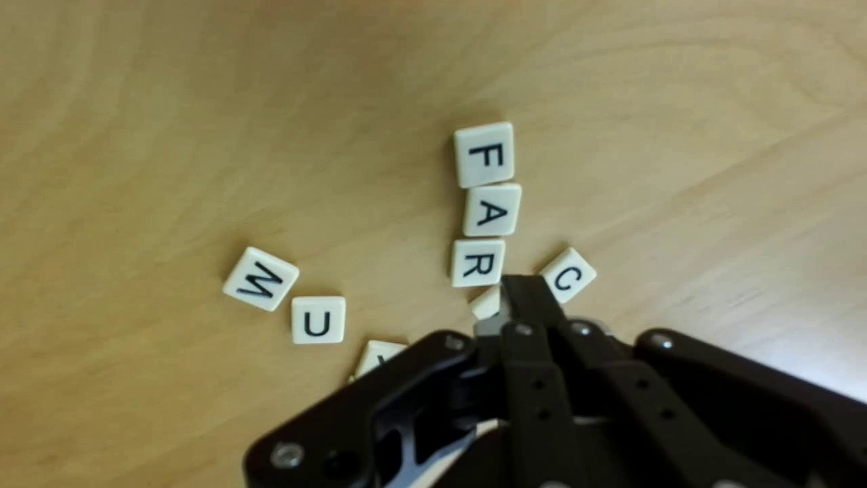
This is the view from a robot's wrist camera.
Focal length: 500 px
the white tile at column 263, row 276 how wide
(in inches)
0.7
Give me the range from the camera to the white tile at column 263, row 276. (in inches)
6.4
